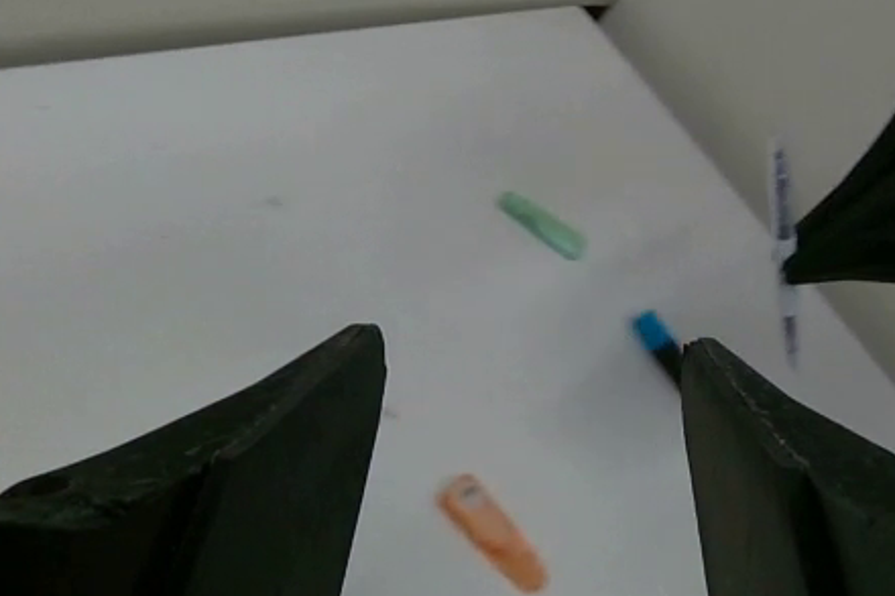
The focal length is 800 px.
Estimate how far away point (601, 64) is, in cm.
92.2
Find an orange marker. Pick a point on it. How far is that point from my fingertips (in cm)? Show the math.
Where the fingertips would meet: at (526, 348), depth ≈ 14.9 cm
Orange marker: at (466, 501), depth ≈ 49.3 cm
Ahead = object depth - fingertip depth = 49.3 - 14.9 = 34.4 cm
Right of the fingertips ≈ -5.1 cm
Down from the fingertips ≈ 13.3 cm
Distance = sqrt(ahead^2 + right^2 + down^2) = sqrt(34.4^2 + (-5.1)^2 + 13.3^2) = 37.2 cm
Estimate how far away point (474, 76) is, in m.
0.771
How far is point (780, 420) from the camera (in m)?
0.099
